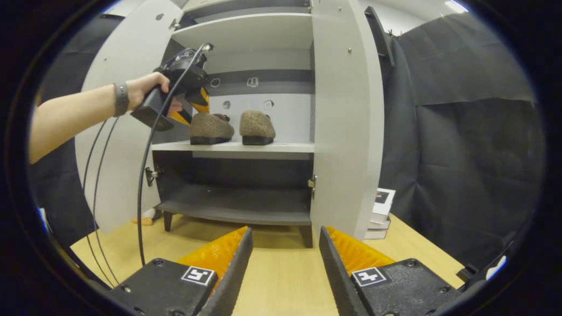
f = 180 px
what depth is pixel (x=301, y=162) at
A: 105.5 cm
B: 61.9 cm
B
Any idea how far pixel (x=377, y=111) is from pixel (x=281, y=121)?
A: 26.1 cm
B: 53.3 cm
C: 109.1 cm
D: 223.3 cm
B
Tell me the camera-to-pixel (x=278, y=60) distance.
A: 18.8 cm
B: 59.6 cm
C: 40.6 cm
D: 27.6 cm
B
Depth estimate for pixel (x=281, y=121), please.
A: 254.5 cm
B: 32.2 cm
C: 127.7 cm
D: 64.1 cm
D
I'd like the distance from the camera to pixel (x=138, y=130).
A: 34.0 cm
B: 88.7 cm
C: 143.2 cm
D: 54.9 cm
A
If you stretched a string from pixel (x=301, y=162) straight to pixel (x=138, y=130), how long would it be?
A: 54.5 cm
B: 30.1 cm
A
